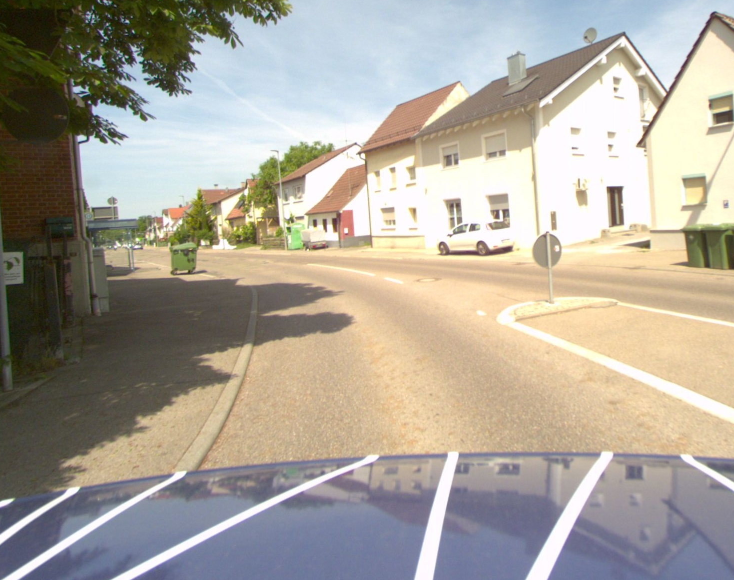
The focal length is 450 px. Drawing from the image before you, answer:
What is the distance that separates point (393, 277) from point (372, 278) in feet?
2.37

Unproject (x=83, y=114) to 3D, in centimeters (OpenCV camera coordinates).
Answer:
(-314, -203, 568)

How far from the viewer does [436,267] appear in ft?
55.1

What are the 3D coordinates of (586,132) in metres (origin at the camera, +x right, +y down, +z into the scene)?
(9.82, -6.93, 18.09)

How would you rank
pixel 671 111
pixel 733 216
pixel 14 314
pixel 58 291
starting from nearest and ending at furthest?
pixel 14 314, pixel 58 291, pixel 733 216, pixel 671 111

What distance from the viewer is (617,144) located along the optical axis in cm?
1939

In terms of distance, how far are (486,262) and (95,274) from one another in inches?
464

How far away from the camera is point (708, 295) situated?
778cm

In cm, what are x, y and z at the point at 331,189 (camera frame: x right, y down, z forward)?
(-278, -879, 4017)

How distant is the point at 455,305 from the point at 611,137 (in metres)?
16.0

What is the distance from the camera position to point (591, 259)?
566 inches

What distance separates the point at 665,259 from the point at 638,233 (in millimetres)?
8962

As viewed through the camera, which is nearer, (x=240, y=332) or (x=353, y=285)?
(x=240, y=332)

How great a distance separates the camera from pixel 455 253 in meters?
21.7

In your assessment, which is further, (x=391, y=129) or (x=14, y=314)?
(x=391, y=129)

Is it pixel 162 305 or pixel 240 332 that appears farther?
pixel 162 305

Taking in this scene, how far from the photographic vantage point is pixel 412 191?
25532 millimetres

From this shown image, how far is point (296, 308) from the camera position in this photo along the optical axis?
11.1m

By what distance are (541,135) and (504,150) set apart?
230 cm

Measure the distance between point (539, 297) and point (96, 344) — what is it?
7.83 meters

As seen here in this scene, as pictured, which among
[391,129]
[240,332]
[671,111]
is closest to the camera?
[240,332]

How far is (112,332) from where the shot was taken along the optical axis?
918cm

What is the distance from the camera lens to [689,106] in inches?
469
